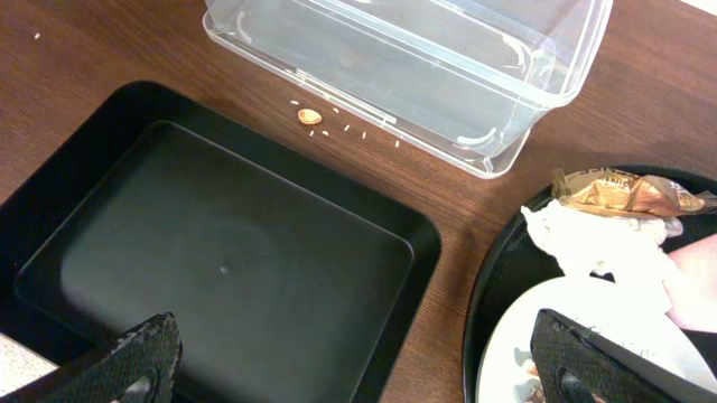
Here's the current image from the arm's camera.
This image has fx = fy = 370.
depth from camera for the spot at pixel [217, 209]
I need it in centimetres. No need to be exact. Answer: 29 cm
Which one is closer to the lens, the spot at pixel [230, 280] or the spot at pixel [344, 127], in this image? Answer: the spot at pixel [230, 280]
What's the range from the camera to the spot at pixel [633, 347]? I need it in centimetres. No need to be exact. Answer: 27 cm
Estimate the real-world distance between the spot at pixel [84, 103] and the spot at pixel [633, 347]. I need it in centimetres. No need to be exact. Answer: 48 cm
How far away from the viewer does the spot at pixel [441, 183] sit? I need it in centimetres. No need to be exact. Answer: 32 cm
Report the depth value at the spot at pixel [84, 103]. I need it in centimetres. No need to be exact. Answer: 31 cm
The spot at pixel [496, 168] is how far from the camera? I need it in centimetres. No need to be exact. Answer: 32 cm
